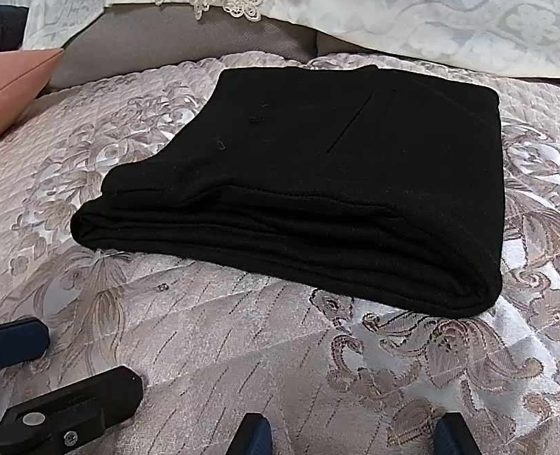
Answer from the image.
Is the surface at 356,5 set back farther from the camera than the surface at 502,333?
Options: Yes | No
Yes
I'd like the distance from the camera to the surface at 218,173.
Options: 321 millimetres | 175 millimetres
175 millimetres
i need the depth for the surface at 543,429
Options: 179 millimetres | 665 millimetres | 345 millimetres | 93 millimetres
93 millimetres
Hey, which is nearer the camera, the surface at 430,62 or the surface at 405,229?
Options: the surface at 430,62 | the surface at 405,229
the surface at 405,229
